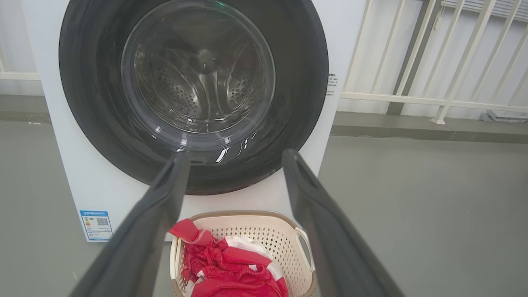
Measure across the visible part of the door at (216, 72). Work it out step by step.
Real size ≈ 47.7 cm
Edge pixels: (60, 72), (327, 72)
Apparent size = 327 - 60 = 267 px
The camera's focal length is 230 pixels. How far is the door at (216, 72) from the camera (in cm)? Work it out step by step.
Distance = focal length * real size / apparent size = 230 * 47.7 / 267 = 41.1 cm
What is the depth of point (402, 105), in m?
1.72
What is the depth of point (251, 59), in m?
0.46
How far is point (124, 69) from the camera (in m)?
0.45
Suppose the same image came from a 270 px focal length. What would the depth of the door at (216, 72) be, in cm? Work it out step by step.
Distance = focal length * real size / apparent size = 270 * 47.7 / 267 = 48.2 cm
